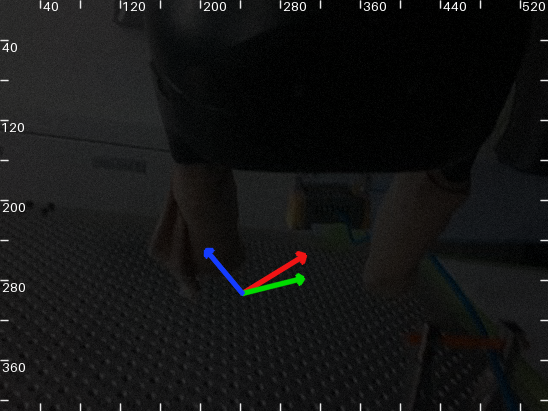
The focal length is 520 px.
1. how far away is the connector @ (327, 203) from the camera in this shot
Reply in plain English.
It's about 15.4in away.
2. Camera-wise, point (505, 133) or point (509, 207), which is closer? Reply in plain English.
Point (509, 207) is nearer.
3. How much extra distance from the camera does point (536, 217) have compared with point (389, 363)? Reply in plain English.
It's 19.0in farther away.
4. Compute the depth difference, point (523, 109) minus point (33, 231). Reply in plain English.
Point (523, 109) sits 25.7in further back.
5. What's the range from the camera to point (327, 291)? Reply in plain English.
Maybe 23.9in.
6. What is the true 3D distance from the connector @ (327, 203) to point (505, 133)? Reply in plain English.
That's roughly 46.7in.
